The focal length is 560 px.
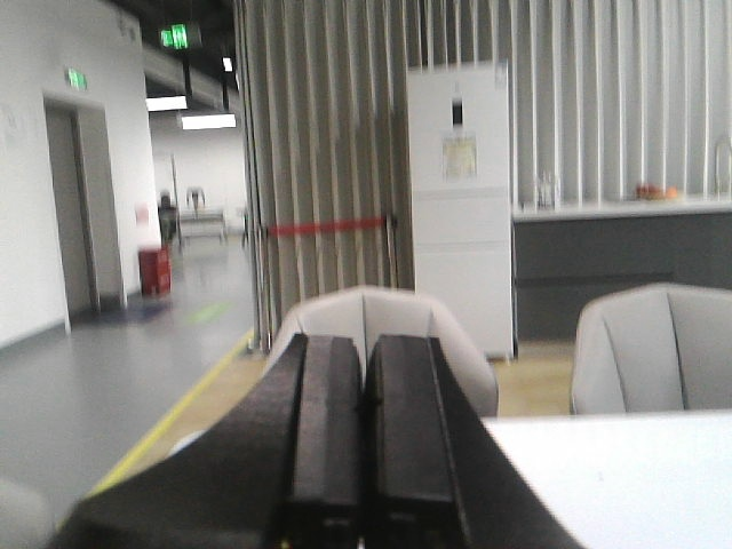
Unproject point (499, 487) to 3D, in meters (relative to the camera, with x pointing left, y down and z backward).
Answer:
(-0.017, 0.031, -0.073)

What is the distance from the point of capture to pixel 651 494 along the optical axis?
71.6cm

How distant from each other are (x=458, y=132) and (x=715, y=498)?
2825 mm

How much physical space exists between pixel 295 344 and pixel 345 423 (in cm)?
2.5

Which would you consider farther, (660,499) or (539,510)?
(660,499)

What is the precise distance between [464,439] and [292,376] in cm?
3.1

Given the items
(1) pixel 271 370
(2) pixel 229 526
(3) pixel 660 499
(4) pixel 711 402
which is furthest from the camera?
(4) pixel 711 402

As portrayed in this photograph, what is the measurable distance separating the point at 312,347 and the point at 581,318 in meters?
1.154

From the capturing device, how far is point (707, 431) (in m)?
0.869

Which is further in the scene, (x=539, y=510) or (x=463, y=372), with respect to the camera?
(x=463, y=372)

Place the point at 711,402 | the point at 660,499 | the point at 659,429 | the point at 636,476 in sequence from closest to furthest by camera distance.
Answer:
the point at 660,499, the point at 636,476, the point at 659,429, the point at 711,402

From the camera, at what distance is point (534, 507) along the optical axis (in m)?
0.070

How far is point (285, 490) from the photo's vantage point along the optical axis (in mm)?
71

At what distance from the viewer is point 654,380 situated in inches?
43.69

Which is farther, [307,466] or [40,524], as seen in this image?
[40,524]

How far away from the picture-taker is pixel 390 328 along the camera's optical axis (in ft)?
4.098

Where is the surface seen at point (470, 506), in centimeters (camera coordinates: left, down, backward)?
(-1.3, 3.2, -7.0)

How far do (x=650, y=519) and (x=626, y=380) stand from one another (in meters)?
0.475

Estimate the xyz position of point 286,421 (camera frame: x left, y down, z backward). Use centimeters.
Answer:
(1.2, 2.5, -8.3)

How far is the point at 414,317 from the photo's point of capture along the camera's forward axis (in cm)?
124.7

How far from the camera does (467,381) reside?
114.6cm

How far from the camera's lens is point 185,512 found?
6.3 centimetres
